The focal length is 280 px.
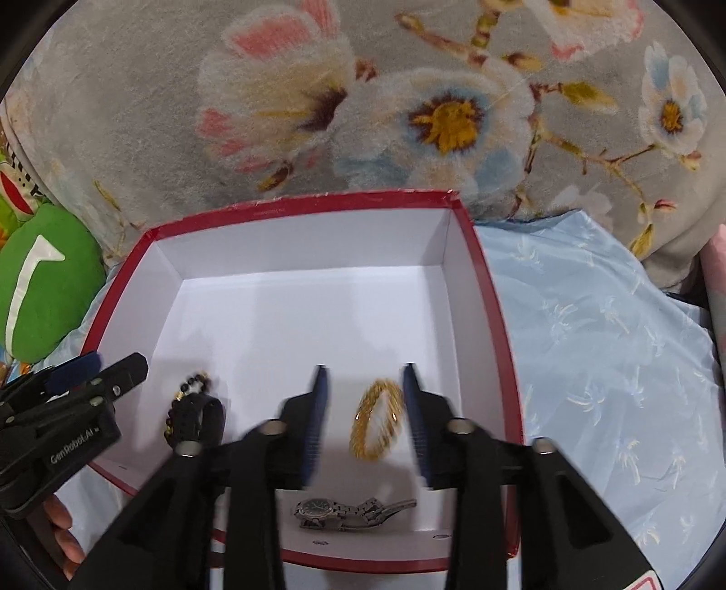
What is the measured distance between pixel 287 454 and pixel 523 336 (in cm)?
24.0

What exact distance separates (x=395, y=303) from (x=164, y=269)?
0.888 ft

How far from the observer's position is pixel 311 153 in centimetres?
26.4

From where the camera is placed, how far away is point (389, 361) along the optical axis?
0.228 metres

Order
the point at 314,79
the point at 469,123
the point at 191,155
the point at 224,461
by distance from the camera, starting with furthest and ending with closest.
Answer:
1. the point at 191,155
2. the point at 469,123
3. the point at 314,79
4. the point at 224,461

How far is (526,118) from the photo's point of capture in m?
0.200

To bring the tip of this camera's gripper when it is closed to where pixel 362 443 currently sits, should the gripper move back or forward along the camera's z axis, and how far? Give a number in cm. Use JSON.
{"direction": "forward", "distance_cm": 6.2}

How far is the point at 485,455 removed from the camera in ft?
0.209

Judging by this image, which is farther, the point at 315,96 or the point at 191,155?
the point at 191,155

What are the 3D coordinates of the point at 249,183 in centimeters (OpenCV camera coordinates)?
(-13.7, -14.4, 29.2)

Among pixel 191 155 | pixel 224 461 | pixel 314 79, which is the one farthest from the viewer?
pixel 191 155

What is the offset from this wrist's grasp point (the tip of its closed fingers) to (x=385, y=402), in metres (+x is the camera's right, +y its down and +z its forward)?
(0.015, 0.038, 0.079)

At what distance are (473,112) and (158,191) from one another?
39.6cm

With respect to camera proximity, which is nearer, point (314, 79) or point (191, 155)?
point (314, 79)

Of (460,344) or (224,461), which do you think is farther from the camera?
(460,344)

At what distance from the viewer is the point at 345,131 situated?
0.793 feet

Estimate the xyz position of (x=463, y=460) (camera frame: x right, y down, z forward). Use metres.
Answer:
(0.027, 0.043, 0.066)

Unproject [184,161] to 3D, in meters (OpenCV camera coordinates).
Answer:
(-0.216, -0.172, 0.253)

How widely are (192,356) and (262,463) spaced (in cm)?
23.5

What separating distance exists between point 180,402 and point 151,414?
87mm

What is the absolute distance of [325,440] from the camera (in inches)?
7.66

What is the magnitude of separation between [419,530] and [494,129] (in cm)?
35.2

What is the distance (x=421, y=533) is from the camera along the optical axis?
0.143 metres

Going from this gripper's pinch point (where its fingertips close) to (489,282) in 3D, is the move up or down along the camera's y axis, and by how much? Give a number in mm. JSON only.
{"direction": "up", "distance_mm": 50}

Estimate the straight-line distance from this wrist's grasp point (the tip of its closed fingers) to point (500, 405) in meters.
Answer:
0.073

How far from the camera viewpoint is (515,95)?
0.181 meters

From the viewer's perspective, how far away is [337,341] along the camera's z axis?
243mm
